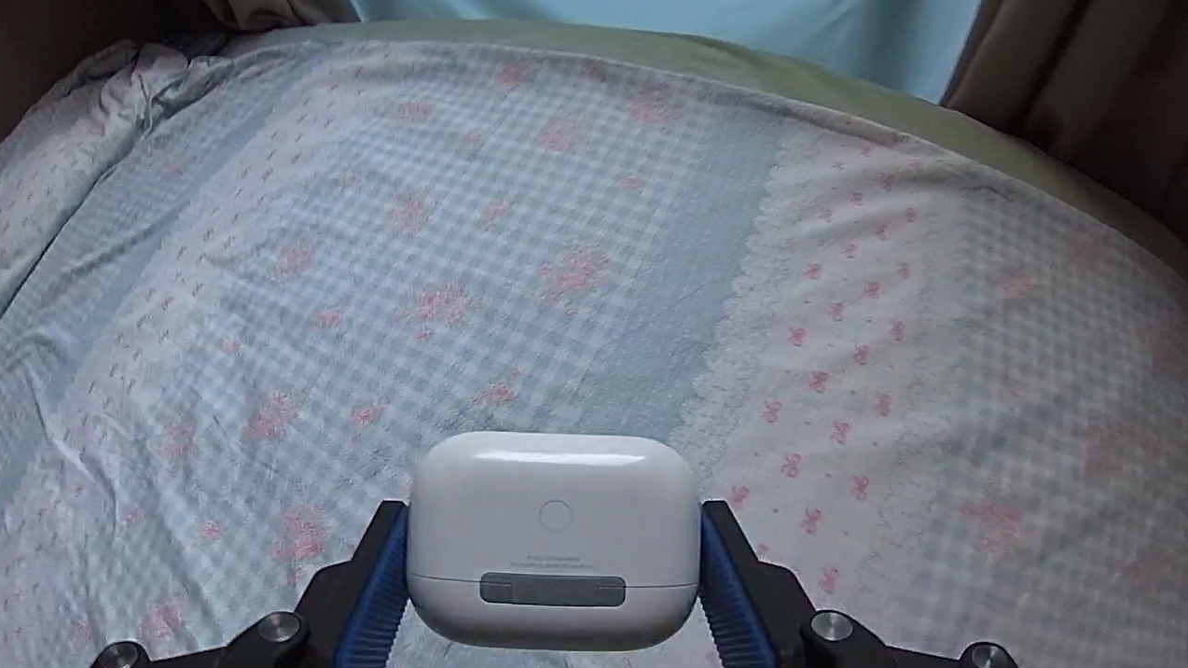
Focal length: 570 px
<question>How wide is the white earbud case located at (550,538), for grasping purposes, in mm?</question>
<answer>roughly 55 millimetres</answer>
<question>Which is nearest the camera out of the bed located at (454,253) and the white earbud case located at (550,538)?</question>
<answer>The white earbud case is closer to the camera.</answer>
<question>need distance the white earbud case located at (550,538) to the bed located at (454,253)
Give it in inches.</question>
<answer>Close to 15.2 inches.</answer>
